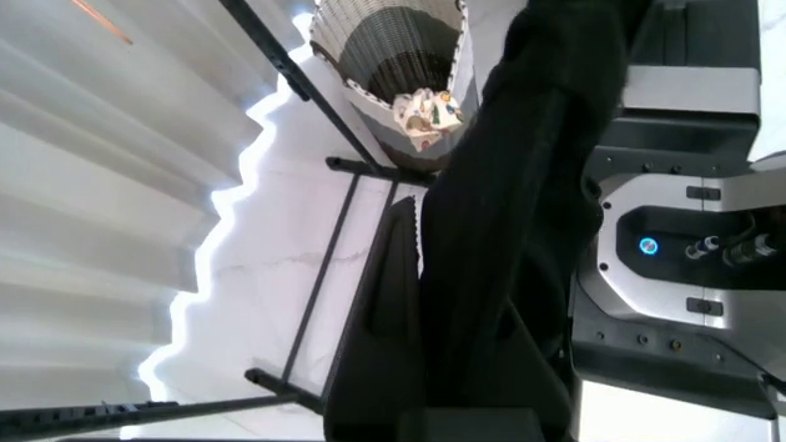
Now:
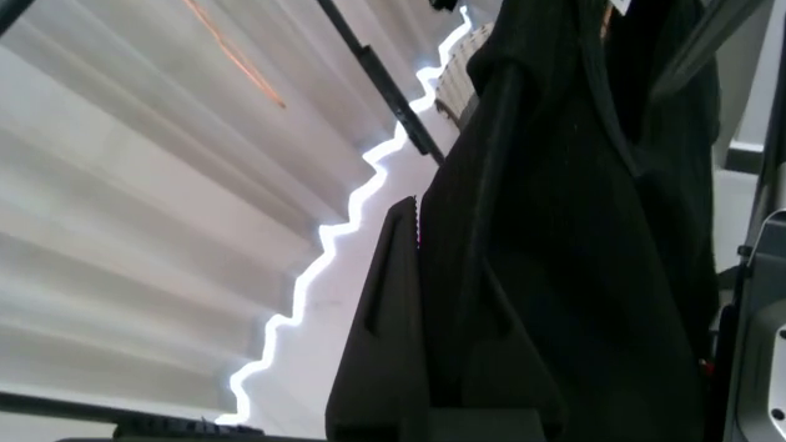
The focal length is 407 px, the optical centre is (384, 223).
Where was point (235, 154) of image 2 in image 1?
[94, 121]
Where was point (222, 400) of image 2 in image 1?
[132, 391]
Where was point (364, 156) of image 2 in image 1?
[248, 112]
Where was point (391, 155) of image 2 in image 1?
[277, 109]
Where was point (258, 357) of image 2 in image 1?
[168, 341]
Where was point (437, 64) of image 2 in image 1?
[312, 7]
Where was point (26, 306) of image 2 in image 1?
out of view
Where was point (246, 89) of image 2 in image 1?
[93, 43]
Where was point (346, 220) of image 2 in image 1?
[239, 182]
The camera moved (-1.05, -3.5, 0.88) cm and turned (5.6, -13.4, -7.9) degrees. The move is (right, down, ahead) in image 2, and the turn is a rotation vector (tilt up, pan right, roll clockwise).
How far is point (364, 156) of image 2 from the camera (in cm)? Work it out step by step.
Match in image 1: (248, 112)
Lens distortion: small
Corrected for the turn = (248, 112) rotated by (-5.6, 13.4, 7.9) degrees = (362, 148)
Parallax in y = 148 − 156 = -8 px, too small to triangulate
Depth by eye ≈ 168.7 cm
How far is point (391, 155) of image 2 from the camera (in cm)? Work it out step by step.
Match in image 1: (277, 109)
Lens distortion: small
Corrected for the turn = (277, 109) rotated by (-5.6, 13.4, 7.9) degrees = (389, 147)
Parallax in y = 147 − 155 = -8 px, too small to triangulate
Depth by eye ≈ 161.9 cm
